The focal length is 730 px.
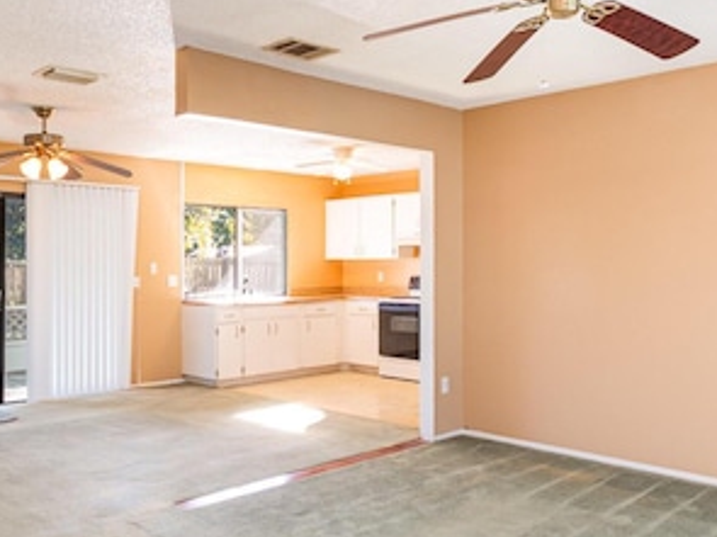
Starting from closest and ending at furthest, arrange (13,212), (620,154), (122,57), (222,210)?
(122,57) → (620,154) → (13,212) → (222,210)

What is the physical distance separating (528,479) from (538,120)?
2.55 m

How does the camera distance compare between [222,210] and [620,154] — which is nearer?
[620,154]

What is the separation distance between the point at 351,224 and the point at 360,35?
5.57 metres

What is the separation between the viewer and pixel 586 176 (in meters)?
5.18

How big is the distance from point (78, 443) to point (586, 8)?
4532mm

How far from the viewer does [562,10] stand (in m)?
2.75

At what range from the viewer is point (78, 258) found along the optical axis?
24.0 ft

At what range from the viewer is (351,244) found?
9.42 meters

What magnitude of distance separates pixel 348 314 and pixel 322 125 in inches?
186

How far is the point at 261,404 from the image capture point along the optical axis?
6912 mm

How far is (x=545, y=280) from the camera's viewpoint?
539cm

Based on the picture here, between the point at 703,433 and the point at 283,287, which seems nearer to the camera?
the point at 703,433

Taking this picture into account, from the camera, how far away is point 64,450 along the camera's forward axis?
511cm

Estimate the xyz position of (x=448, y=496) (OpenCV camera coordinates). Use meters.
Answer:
(0.51, 1.33, 4.22)

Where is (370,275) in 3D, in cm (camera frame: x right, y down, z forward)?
(13, 11, 970)

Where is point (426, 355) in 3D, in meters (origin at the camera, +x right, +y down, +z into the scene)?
(0.50, 0.68, 5.61)

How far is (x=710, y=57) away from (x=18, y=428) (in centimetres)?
565

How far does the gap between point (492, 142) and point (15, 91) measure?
3498mm

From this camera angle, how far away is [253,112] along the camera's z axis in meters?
4.28

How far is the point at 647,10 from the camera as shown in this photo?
3.72 metres

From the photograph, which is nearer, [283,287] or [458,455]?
[458,455]

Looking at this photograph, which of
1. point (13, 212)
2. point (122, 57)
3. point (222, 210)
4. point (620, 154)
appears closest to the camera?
point (122, 57)
